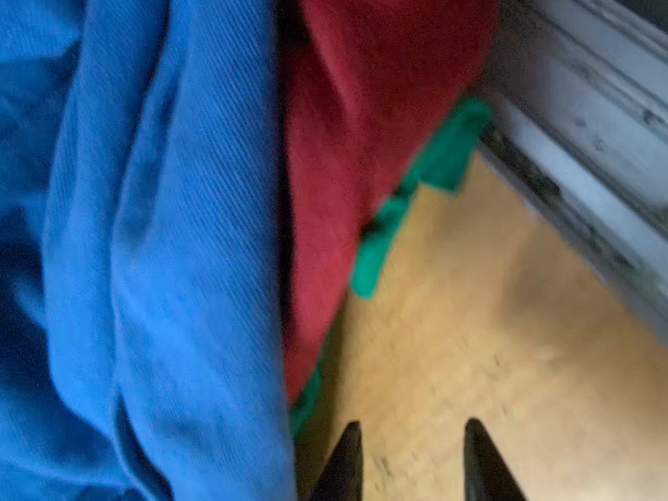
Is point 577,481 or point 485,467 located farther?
point 577,481

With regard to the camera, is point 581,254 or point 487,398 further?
point 487,398

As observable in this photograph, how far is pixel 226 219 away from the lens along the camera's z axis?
0.353ft

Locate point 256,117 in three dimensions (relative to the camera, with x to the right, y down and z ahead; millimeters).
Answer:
(-21, -35, 106)

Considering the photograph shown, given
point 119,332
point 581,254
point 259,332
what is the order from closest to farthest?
point 581,254
point 259,332
point 119,332

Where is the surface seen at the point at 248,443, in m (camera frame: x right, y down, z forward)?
(-0.024, 0.055, 0.120)

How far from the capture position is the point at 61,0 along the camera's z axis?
145 mm

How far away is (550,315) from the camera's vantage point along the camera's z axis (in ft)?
0.323

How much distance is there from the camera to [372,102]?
102mm

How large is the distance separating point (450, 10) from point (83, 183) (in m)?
0.131

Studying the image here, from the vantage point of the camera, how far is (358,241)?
0.119 metres

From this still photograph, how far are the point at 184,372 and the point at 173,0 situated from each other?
11.5cm

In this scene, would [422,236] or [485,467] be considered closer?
[485,467]

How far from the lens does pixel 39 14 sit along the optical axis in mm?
146

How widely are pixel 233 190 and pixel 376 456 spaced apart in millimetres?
118

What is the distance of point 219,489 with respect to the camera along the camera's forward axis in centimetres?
12.7

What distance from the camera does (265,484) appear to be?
0.406 ft

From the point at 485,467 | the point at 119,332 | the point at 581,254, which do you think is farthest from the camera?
the point at 119,332

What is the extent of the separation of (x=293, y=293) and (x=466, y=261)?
58 mm

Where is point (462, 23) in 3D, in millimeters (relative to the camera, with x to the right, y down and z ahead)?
(41, -68, 107)

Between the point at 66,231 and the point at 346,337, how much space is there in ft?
0.357

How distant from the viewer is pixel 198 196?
108 millimetres

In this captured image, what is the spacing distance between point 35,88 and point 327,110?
4.88 inches
